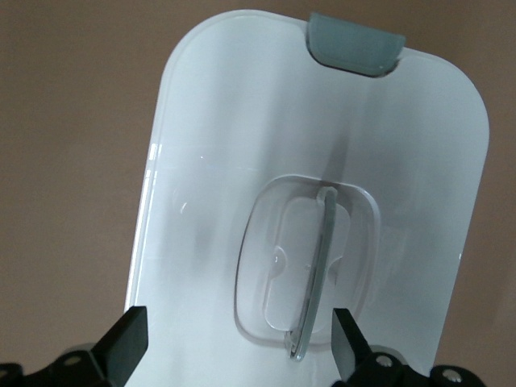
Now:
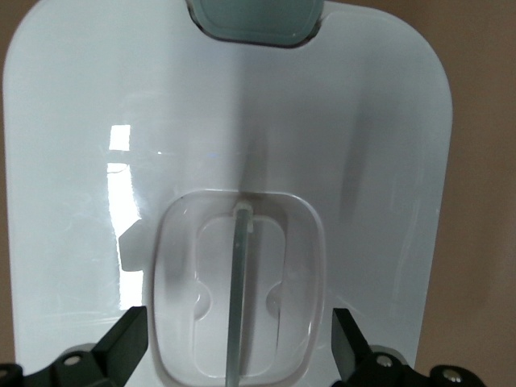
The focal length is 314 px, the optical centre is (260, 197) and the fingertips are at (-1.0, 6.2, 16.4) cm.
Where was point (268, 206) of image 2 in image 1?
[341, 195]
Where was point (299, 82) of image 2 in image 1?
[377, 104]
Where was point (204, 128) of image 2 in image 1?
[302, 129]
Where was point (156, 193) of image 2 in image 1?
[258, 174]
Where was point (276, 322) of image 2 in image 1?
[333, 291]
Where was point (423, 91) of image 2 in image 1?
[468, 122]
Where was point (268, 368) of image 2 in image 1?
[321, 328]
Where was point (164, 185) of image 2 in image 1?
[265, 168]
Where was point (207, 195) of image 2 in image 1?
[296, 179]
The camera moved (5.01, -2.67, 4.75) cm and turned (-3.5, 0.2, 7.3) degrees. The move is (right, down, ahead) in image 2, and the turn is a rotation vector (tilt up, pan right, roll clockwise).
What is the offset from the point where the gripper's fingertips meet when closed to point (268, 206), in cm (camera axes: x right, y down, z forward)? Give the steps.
Same point in image 1: (341, 195)
Lens distortion: small
Without the rotation = (341, 195) rotated by (3.5, -0.2, -7.3) degrees = (338, 166)
Shift in x = 338 - 268 = 70 px
Pixels from centre = 338 - 260 = 78 px
Depth = (focal length * move right - pixels from centre * move ahead) / shift = (314 * 5.01 - 78 * 4.75) / 70 = (1573.14 - 370.5) / 70 = 1202.64 / 70 = 17.2 cm
Right of the camera = (x - centre x) * depth / focal length = (268 - 260) * 17.2 / 314 = 0.4 cm
Down from the camera = (y - centre y) * depth / focal length = (206 - 197) * 17.2 / 314 = 0.5 cm
From the fingertips = (right, down, depth) - fingertips = (0.4, 0.5, 17.2) - (-1.0, 6.2, 16.4) = (1.4, -5.7, 0.8) cm
Between the fingers? no
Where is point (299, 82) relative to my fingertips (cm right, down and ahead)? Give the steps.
Same point in image 1: (377, 104)
Lens distortion: small
Without the rotation = (377, 104) rotated by (3.5, -0.2, -7.3) degrees = (364, 68)
Shift in x = 364 - 299 = 65 px
Pixels from centre = 364 - 260 = 104 px
Depth = (focal length * move right - pixels from centre * move ahead) / shift = (314 * 5.01 - 104 * 4.75) / 65 = (1573.14 - 494) / 65 = 1079.14 / 65 = 16.6 cm
Right of the camera = (x - centre x) * depth / focal length = (299 - 260) * 16.6 / 314 = 2.1 cm
Down from the camera = (y - centre y) * depth / focal length = (82 - 197) * 16.6 / 314 = -6.1 cm
From the fingertips = (right, down, depth) - fingertips = (2.1, -6.1, 16.6) - (-1.0, 6.2, 16.4) = (3.1, -12.3, 0.2) cm
Between the fingers? no
